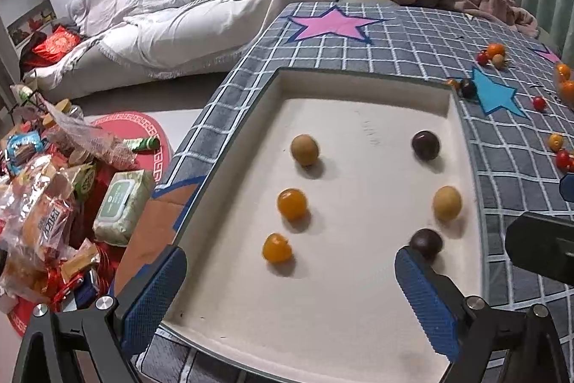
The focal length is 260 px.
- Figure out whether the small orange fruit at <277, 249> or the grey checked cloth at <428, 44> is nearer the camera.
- The small orange fruit sits closer.
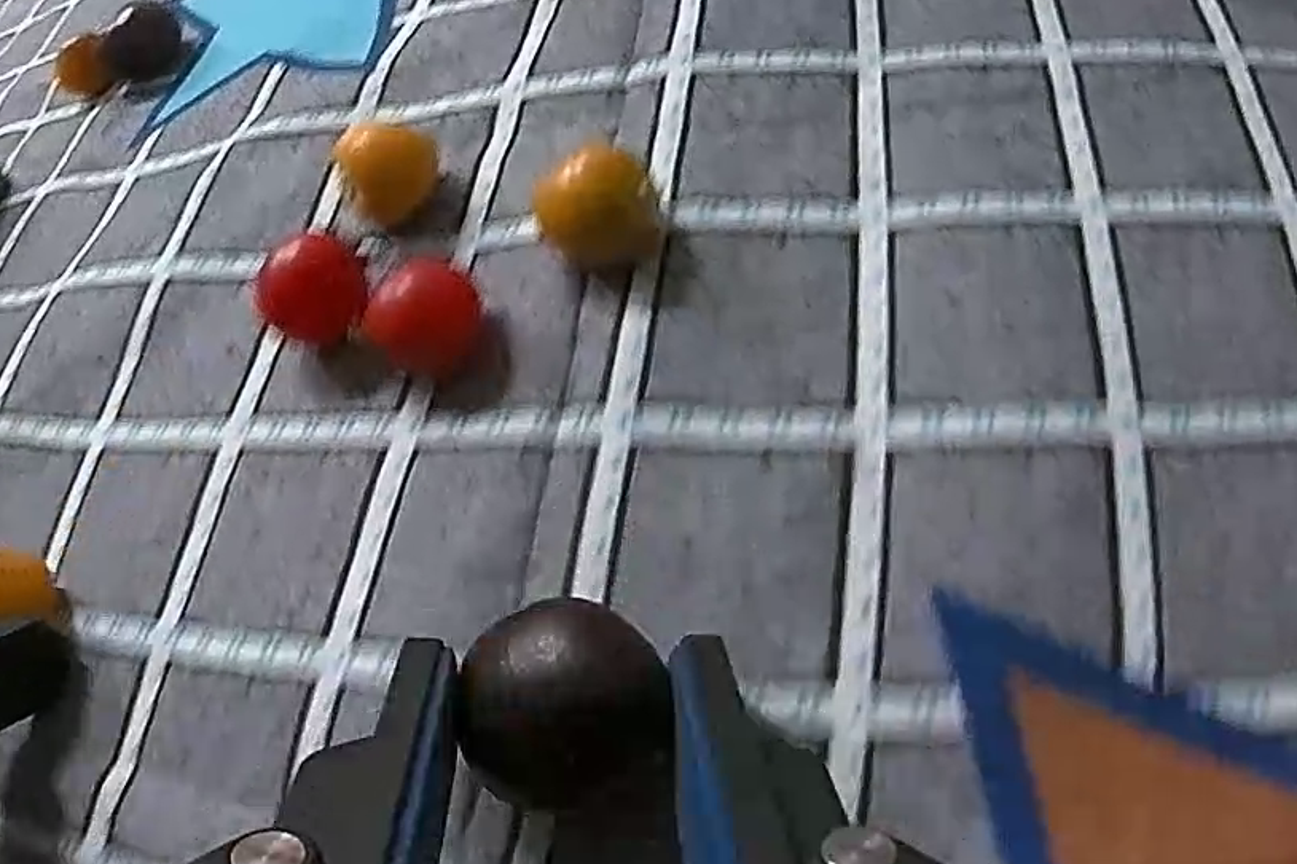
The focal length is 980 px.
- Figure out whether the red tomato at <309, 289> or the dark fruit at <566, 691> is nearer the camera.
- The dark fruit sits closer.
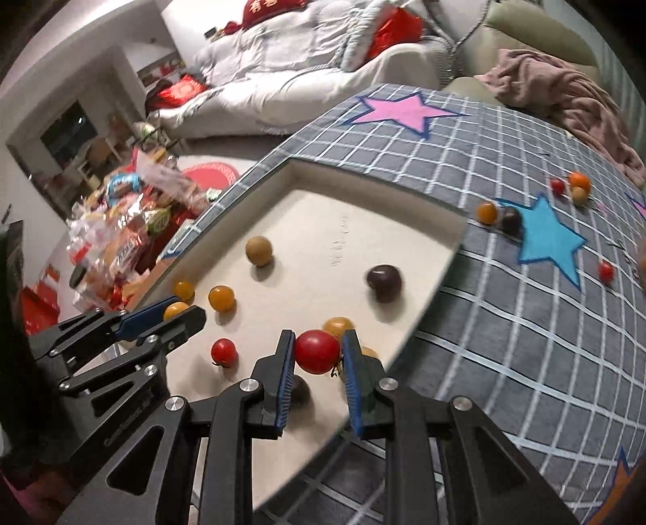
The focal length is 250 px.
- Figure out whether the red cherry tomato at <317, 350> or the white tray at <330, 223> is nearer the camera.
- The red cherry tomato sits closer.
